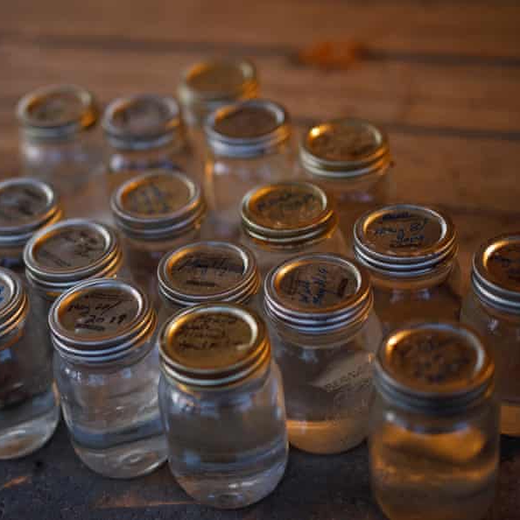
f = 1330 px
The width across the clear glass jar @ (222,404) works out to 0.076 meters.
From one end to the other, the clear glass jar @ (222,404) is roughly 0.128 meters.
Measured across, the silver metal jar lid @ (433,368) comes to 0.071 meters.
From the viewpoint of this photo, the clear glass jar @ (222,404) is 0.825 meters away.
